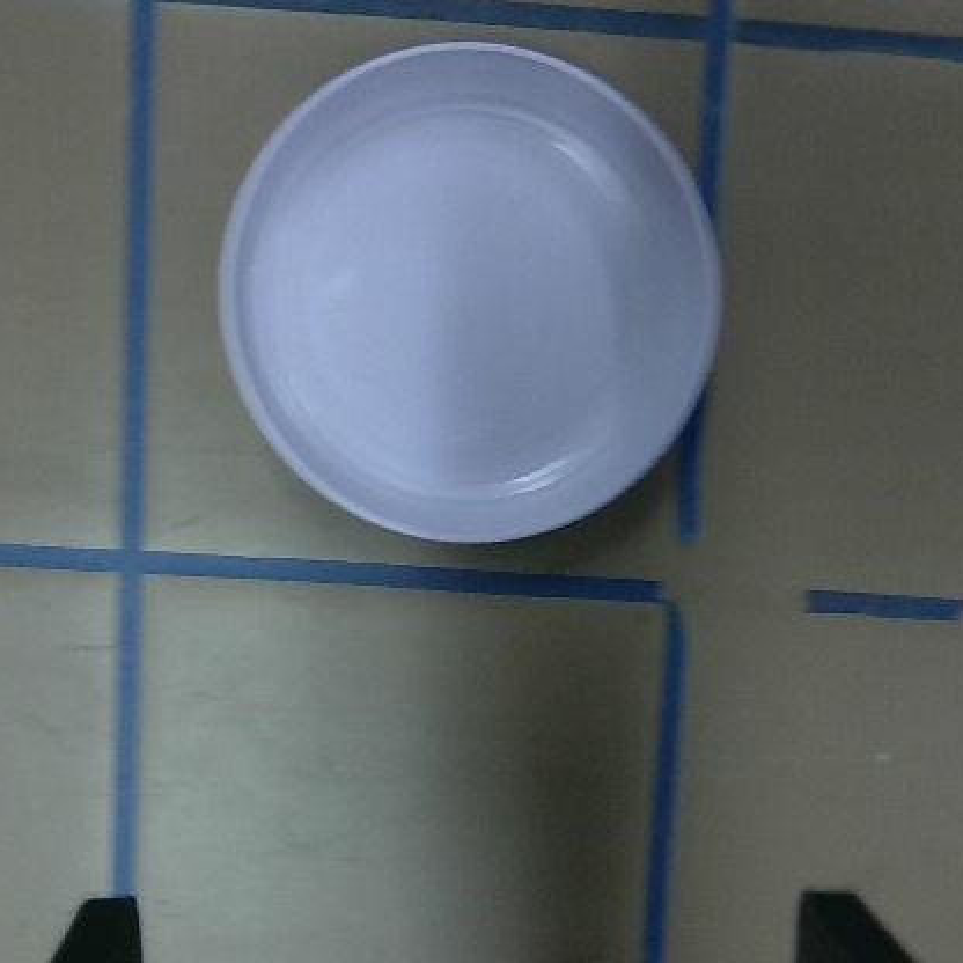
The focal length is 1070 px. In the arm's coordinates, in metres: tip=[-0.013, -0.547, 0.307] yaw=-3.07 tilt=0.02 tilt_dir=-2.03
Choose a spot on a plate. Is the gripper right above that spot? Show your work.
Plate: at (468, 265)
Going straight down, the gripper lands at: (413, 588)
Gap right in the image ≈ 0.024 m
Gap up in the image ≈ 0.139 m
Image right, in the arm's axes = (cos(yaw), sin(yaw)) = (cos(-3.07), sin(-3.07)) = (-0.997, -0.072)
Image up, in the arm's axes = (-sin(yaw), cos(yaw)) = (0.072, -0.997)
Move = gap right × image right + gap up × image up = 0.024 × (-0.997, -0.072) + 0.139 × (0.072, -0.997) = (-0.014, -0.140) m
New position = tip + move = (-0.013, -0.547) + (-0.014, -0.140) = (-0.027, -0.687) m
Length of the move = √((-0.014)² + (-0.140)²) = 0.141 m
Lined up (within 0.02 m)? 0.141 ≥ 0.02, so no
